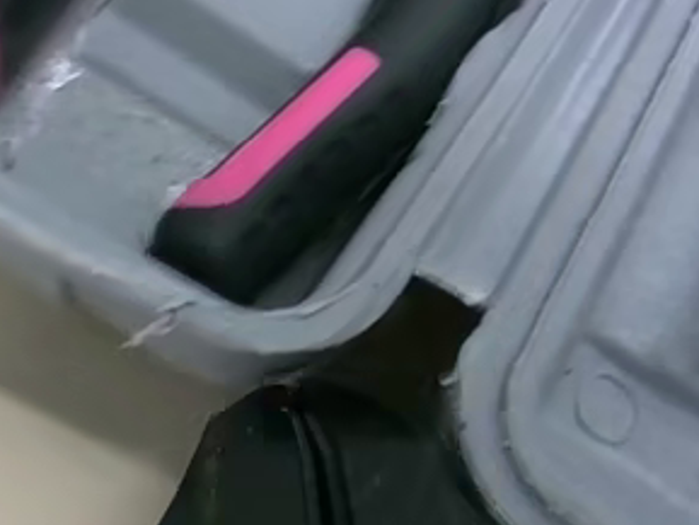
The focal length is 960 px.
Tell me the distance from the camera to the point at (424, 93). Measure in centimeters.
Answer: 9.8 centimetres
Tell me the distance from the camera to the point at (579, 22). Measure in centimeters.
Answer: 10.5 centimetres
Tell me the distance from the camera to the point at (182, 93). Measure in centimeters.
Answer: 10.7 centimetres
